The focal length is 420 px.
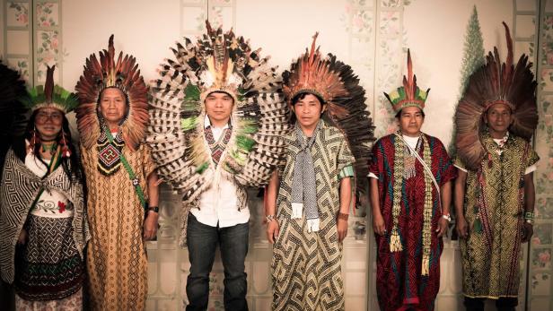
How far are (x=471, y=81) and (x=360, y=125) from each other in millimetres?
1002

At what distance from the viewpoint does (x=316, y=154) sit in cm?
286

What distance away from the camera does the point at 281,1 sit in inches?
133

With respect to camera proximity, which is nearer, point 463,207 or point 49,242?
point 49,242

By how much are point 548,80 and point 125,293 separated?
3698 mm

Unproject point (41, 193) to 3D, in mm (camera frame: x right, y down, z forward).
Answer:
(-1544, 248, 2787)

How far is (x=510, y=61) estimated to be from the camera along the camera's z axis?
127 inches

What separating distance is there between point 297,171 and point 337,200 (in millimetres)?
337

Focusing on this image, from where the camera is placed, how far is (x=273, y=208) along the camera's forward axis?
290 cm

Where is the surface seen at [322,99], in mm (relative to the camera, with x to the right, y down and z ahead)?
(312, -376, 2861)

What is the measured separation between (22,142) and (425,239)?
2.85 metres

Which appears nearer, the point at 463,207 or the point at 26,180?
the point at 26,180

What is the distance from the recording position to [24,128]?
3146 mm

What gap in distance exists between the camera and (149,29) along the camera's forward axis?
3.32 metres

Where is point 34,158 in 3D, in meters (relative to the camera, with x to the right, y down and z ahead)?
(-1.59, 0.02, 2.79)

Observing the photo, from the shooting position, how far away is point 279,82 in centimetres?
311

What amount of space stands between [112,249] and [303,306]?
1360mm

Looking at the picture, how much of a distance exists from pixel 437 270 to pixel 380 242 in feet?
1.50

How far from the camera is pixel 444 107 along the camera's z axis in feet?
11.4

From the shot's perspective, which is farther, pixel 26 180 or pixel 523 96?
pixel 523 96

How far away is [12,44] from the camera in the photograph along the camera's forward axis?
129 inches
